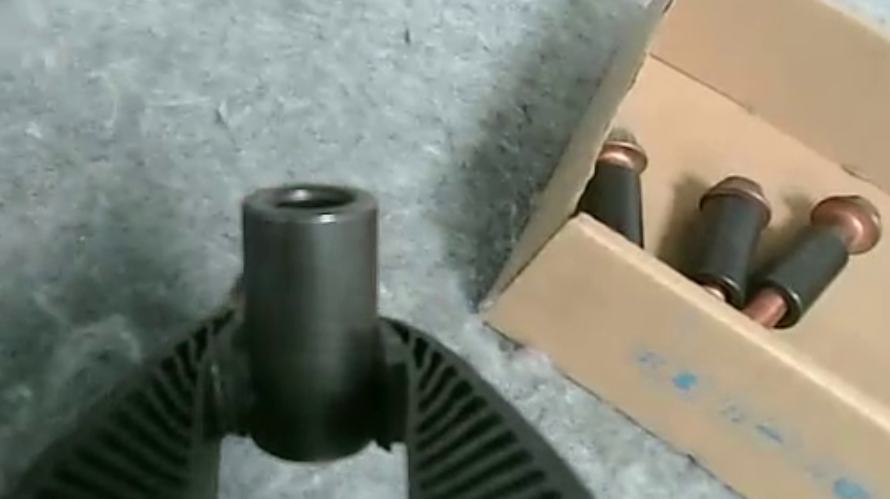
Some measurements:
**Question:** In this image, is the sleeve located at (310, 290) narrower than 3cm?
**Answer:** Yes.

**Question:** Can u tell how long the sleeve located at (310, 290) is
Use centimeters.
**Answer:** 4.0cm.

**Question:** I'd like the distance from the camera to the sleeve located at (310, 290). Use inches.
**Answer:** 4.3in.

